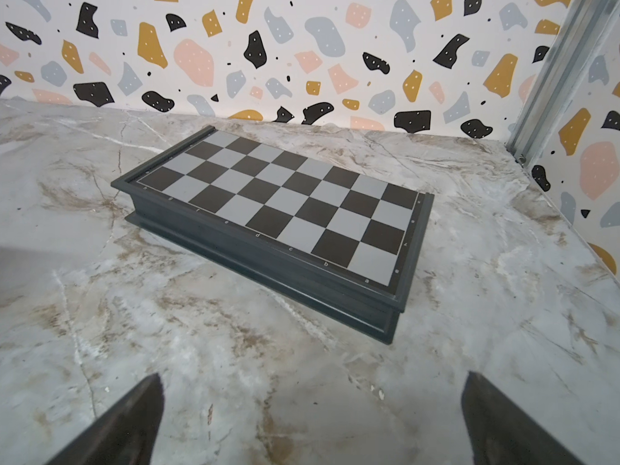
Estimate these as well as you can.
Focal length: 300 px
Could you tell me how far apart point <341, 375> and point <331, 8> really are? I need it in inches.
15.8 inches.
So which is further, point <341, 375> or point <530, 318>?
Point <530, 318>.
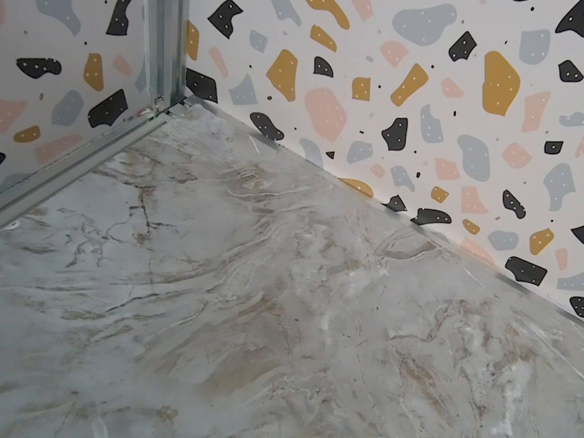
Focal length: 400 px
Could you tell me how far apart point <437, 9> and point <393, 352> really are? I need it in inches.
12.6 inches.
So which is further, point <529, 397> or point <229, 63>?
Point <229, 63>.
